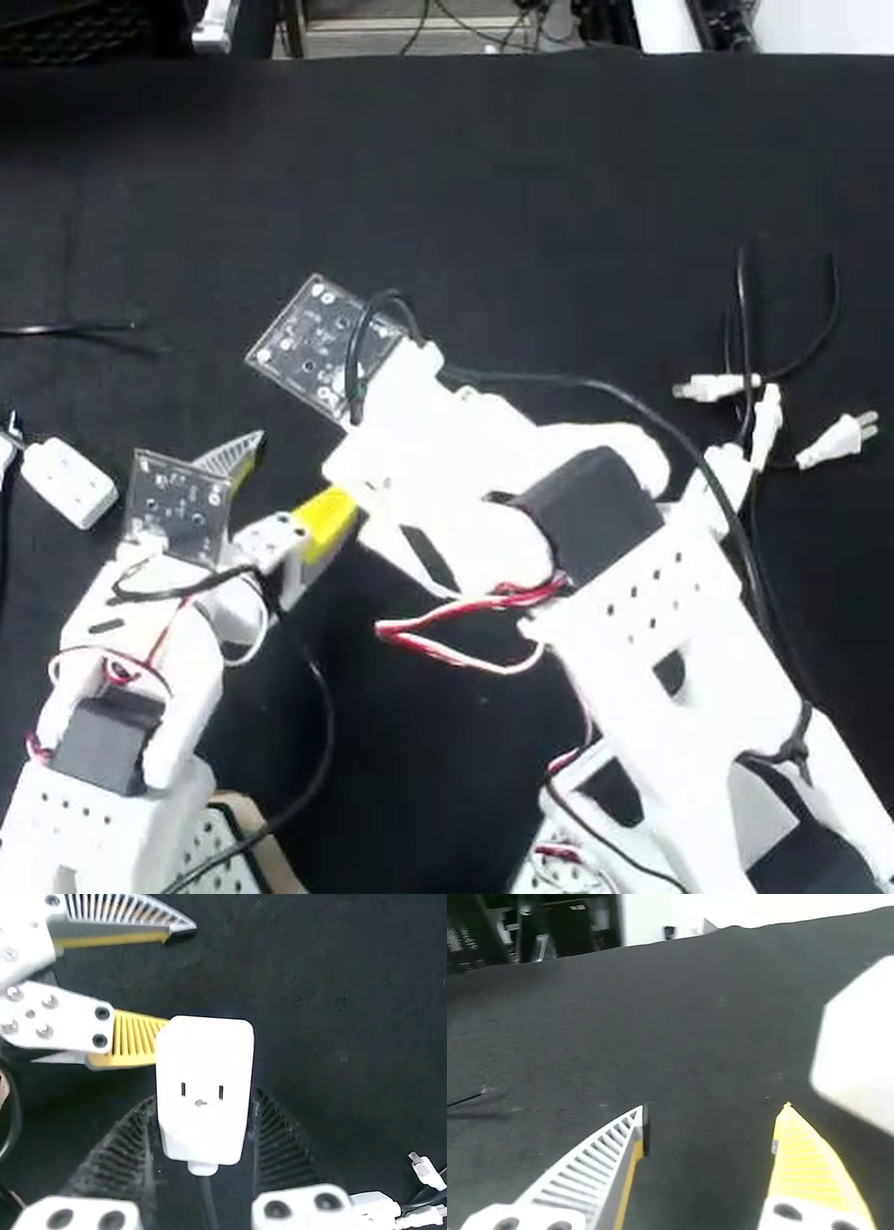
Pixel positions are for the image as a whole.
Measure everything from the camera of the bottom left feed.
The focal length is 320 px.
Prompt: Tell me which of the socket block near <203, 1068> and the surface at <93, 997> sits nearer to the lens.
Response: socket block near <203, 1068>

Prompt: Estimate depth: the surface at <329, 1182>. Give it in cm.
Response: 8

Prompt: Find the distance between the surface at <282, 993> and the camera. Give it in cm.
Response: 27

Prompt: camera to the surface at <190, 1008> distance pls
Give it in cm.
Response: 26

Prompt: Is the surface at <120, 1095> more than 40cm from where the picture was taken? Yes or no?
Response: no

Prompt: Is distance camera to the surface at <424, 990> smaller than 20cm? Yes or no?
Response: no

